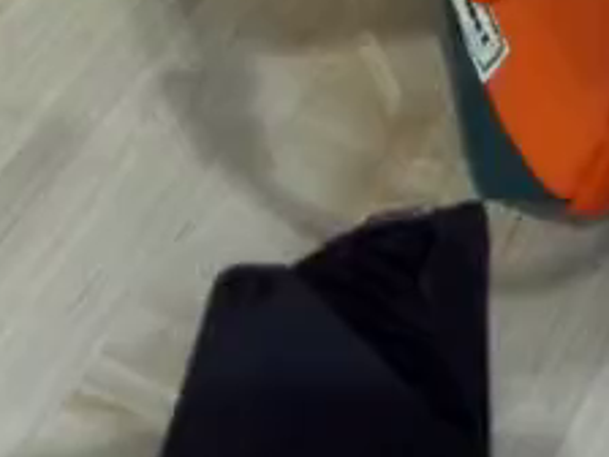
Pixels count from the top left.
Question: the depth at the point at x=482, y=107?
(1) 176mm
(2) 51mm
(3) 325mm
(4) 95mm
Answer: 3

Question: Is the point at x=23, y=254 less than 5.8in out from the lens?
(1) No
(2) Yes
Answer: 1

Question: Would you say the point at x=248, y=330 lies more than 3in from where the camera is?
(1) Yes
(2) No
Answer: 1

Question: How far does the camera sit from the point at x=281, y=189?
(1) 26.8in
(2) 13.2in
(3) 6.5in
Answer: 2

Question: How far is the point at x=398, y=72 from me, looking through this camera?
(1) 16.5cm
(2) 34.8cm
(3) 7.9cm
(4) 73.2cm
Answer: 2

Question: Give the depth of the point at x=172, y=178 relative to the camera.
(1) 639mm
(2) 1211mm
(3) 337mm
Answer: 3

